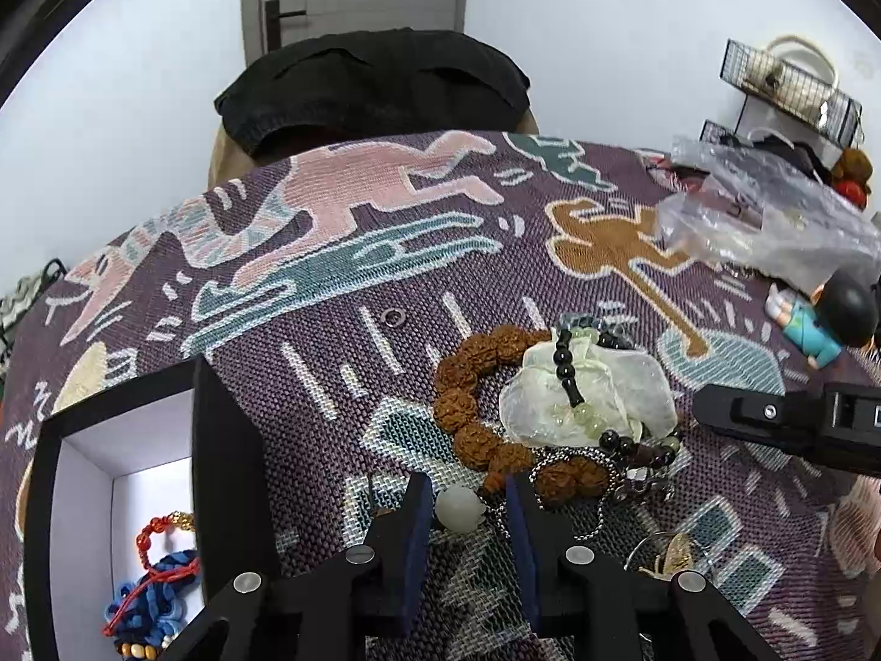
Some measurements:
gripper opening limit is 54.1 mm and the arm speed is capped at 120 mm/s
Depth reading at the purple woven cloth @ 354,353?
0.187 m

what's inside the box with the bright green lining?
the box's lining is white, not green, and it holds a red bracelet and a blue corded one.

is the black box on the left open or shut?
open

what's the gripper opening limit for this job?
the gripper opening limit is 54.1 mm.

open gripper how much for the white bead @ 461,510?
0.017 m

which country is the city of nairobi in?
kenya

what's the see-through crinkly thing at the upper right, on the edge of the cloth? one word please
bag

